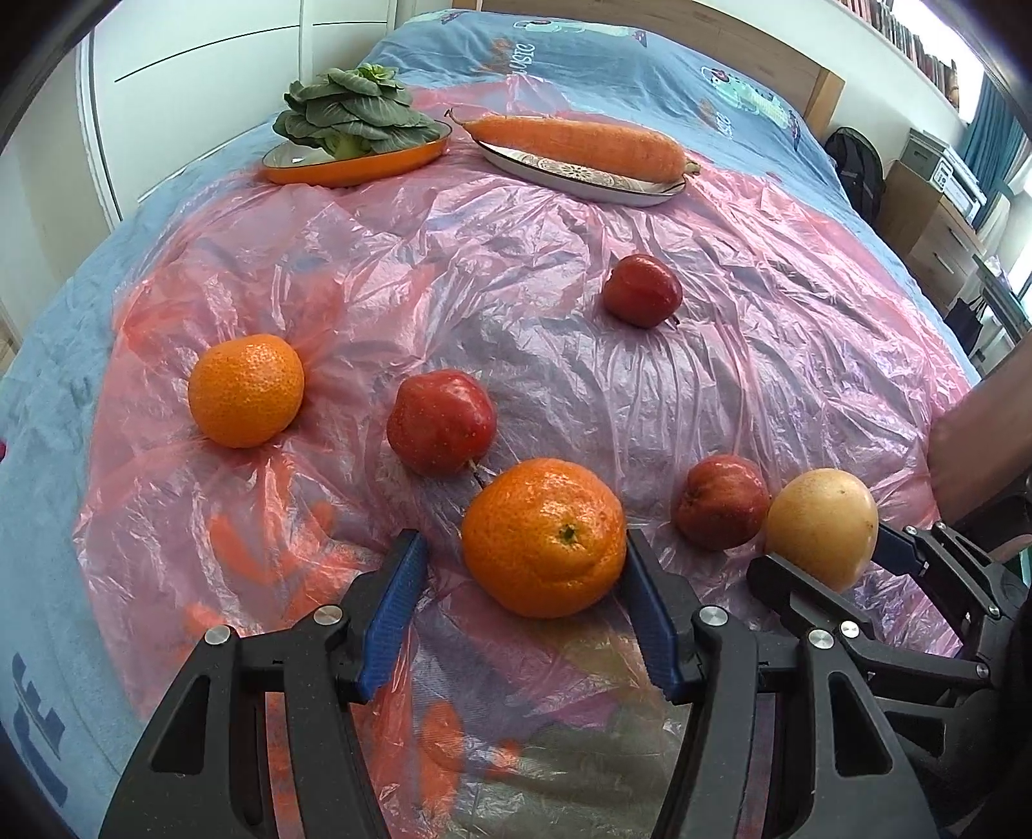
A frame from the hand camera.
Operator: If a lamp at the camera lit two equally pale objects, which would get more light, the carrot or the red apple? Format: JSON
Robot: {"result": "the red apple"}
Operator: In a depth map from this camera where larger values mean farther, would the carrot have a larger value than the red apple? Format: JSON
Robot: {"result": "yes"}
